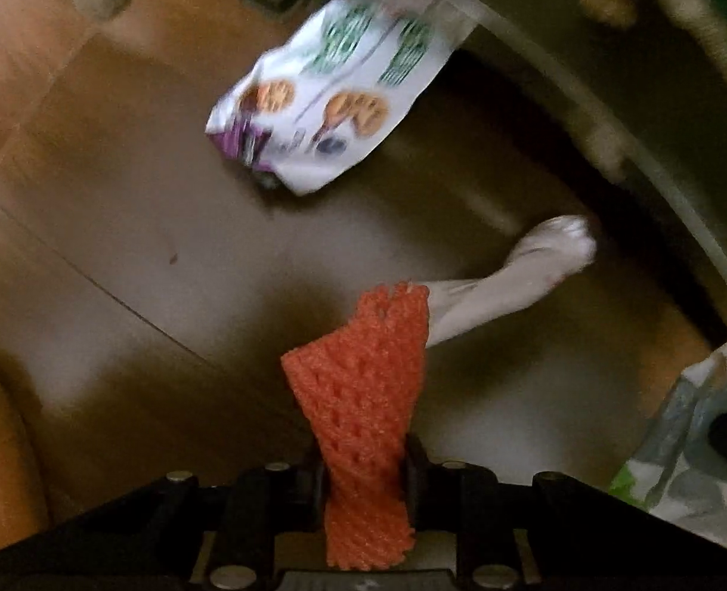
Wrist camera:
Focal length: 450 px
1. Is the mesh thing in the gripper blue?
No, it's orange-red.
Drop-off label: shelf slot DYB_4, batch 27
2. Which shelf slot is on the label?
The label gives shelf slot DYB_4.
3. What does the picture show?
A black gripper holds an orange-red mesh piece above a brown surface, with a twisted white item and a printed wrapper nearby.
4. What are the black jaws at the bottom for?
Gripping and picking up objects
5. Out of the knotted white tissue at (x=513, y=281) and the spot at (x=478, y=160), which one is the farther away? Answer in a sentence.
Of the knotted white tissue at (x=513, y=281) and the spot at (x=478, y=160), the one farther from the camera is the spot at (x=478, y=160).
